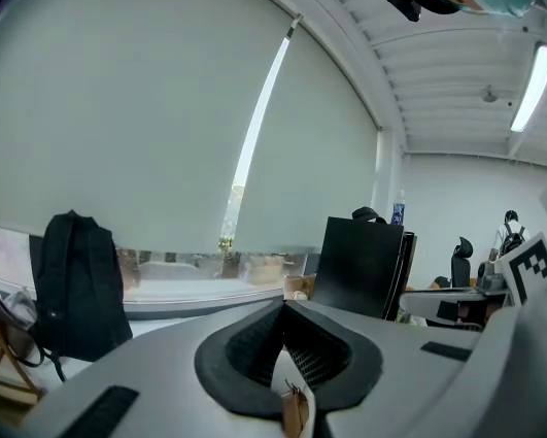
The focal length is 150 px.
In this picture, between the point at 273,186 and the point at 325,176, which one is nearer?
the point at 273,186

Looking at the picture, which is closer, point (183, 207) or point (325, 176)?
point (183, 207)

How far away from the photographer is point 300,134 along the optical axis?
89.6cm

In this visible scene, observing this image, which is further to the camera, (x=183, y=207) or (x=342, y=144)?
(x=342, y=144)

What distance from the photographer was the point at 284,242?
0.917 metres

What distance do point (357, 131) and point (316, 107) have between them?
0.761m

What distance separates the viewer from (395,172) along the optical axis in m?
1.903

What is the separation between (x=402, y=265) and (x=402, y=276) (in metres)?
0.068

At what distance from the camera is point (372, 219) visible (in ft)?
2.266

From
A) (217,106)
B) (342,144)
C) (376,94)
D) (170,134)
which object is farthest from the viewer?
(376,94)

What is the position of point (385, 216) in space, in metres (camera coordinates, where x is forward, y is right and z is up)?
(1.718, 1.441, 0.033)

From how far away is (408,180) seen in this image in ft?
7.550

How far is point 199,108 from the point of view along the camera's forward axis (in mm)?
555

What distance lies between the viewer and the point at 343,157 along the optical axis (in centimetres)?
124.7

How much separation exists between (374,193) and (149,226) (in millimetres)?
2288

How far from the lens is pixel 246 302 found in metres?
0.909

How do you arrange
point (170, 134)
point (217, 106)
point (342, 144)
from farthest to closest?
point (342, 144) → point (217, 106) → point (170, 134)

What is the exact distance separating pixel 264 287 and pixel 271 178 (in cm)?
81.3

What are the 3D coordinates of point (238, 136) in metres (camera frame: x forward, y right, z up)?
(0.687, -0.169, 0.393)

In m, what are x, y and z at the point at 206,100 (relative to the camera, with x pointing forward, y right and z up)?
(0.564, -0.299, 0.521)

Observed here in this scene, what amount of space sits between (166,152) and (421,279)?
357.1 centimetres

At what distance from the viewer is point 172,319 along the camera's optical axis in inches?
24.24

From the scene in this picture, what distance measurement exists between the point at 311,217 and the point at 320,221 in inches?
4.79
